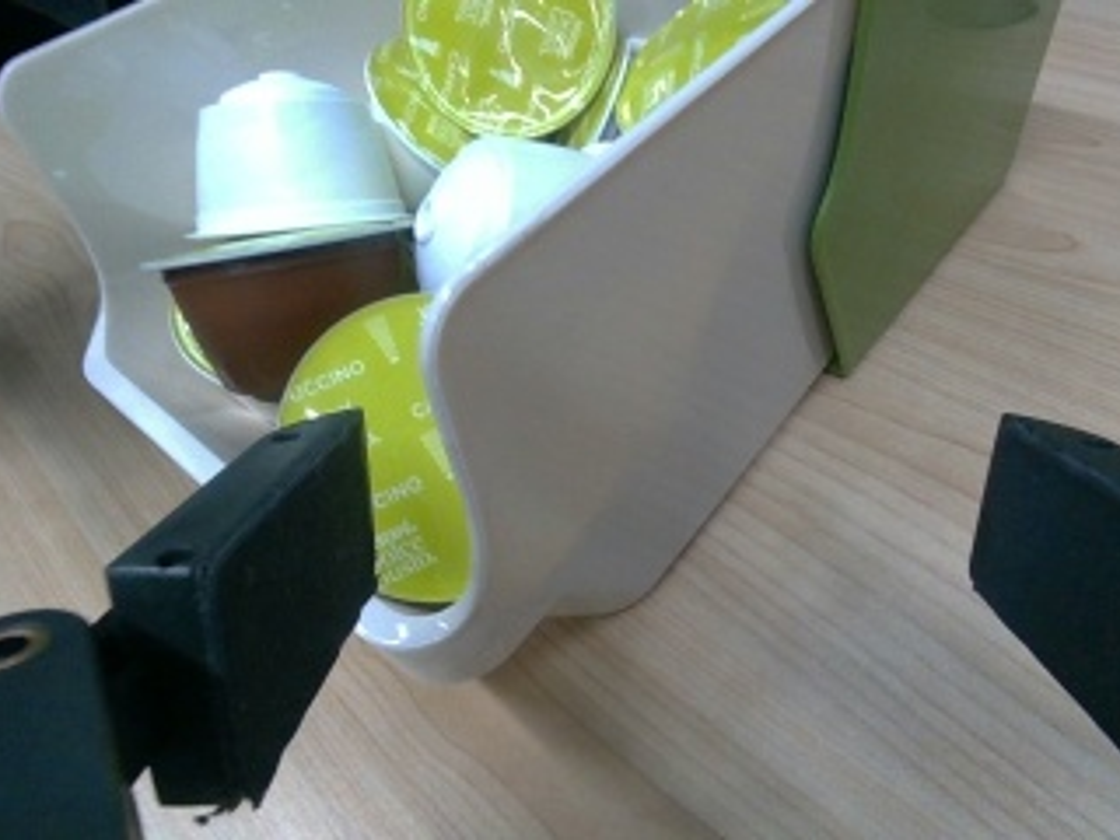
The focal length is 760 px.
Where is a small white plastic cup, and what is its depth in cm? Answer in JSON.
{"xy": [292, 148], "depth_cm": 16.4}
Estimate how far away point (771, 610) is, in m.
0.175
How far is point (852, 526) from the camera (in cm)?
18.6
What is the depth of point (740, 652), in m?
0.169
